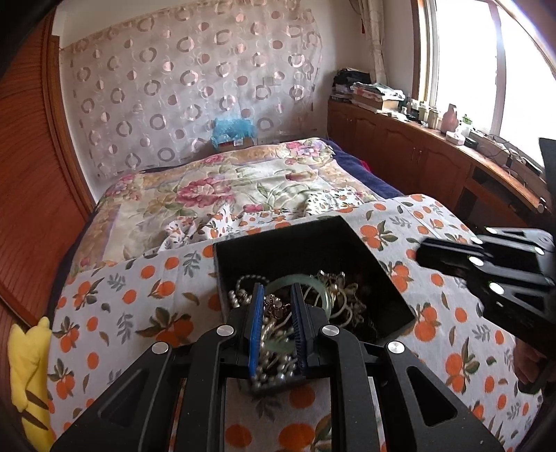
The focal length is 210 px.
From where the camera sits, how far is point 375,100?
1.276 metres

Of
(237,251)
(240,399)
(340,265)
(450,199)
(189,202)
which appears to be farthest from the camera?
(450,199)

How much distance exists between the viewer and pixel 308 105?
1.750 meters

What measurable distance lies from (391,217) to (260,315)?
0.277 meters

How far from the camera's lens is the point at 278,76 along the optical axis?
1499mm

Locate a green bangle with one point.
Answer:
[319, 286]

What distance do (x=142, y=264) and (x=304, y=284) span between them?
0.685 ft

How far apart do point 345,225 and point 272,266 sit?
0.082 metres

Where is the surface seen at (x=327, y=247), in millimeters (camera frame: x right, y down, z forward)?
(51, 11, 214)

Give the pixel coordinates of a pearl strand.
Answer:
(274, 351)

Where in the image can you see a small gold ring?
[276,307]

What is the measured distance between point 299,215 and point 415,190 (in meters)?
1.050

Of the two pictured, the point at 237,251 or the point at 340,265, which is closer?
the point at 237,251

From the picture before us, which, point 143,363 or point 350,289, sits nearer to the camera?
point 143,363

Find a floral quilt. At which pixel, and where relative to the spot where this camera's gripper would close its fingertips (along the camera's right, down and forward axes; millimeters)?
(215, 194), offset (-270, -219, 769)

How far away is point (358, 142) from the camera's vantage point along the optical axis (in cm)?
164.1

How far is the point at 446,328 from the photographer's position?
0.160m

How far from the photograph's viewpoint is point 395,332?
0.119 meters

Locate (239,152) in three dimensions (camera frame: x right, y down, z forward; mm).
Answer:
(-225, -501, 1194)

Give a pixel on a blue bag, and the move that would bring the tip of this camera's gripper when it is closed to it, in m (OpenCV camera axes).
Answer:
(230, 128), offset (-0.409, -0.981, 1.543)

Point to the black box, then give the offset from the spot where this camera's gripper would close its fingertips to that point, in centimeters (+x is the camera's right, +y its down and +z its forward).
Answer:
(370,284), offset (8.1, 0.6, 3.9)

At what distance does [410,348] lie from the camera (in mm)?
154

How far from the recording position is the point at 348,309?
0.160 metres
